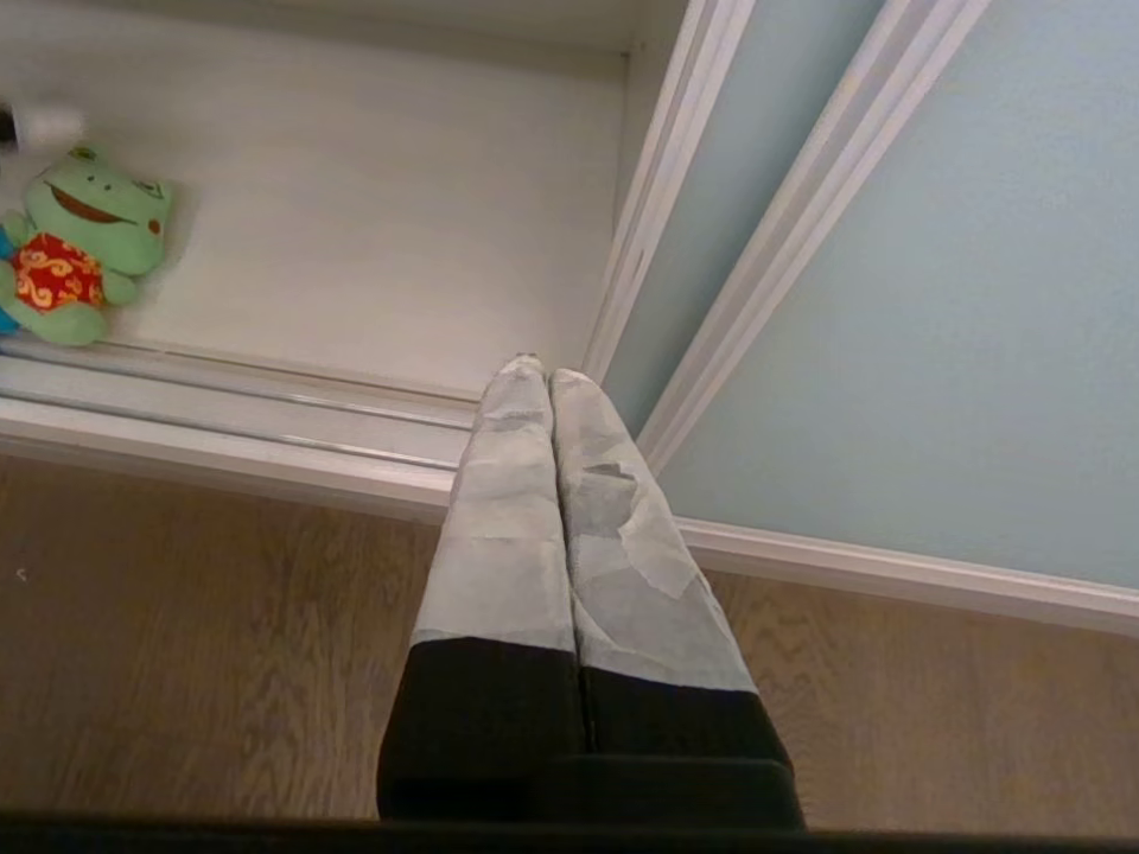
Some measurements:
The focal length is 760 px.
[request] If I'm looking through this camera, how far away is the frog @ (86, 233) (inches)? Return JSON.
[reply] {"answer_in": 27.9}
[request] Compute the real length of the frog @ (86, 233). Measure in inches. Return JSON.
[reply] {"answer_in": 6.9}
